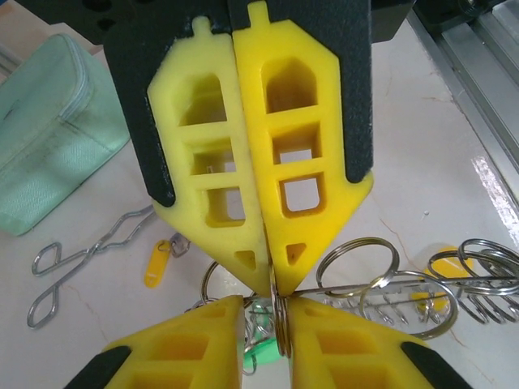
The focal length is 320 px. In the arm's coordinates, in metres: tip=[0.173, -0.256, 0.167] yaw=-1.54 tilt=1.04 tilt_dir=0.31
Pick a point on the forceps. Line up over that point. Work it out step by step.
Forceps: at (104, 241)
Going straight down, the gripper lands at: (367, 348)
Error right in the image ≈ -0.278 m
Error up in the image ≈ 0.125 m
Image right, in the arm's axes = (cos(yaw), sin(yaw)) = (cos(-1.54), sin(-1.54)) = (0.031, -1.000)
Image up, in the arm's axes = (-sin(yaw), cos(yaw)) = (1.000, 0.031)
Move = error right × image right + error up × image up = -0.278 × (0.031, -1.000) + 0.125 × (1.000, 0.031) = (0.116, 0.282) m
Goal = tip + move = (0.173, -0.256) + (0.116, 0.282) = (0.289, 0.026) m
Distance to move = √(0.116² + 0.282²) = 0.305 m
Lined up to begin with (within 0.02 m)? 0.305 ≥ 0.02, so no
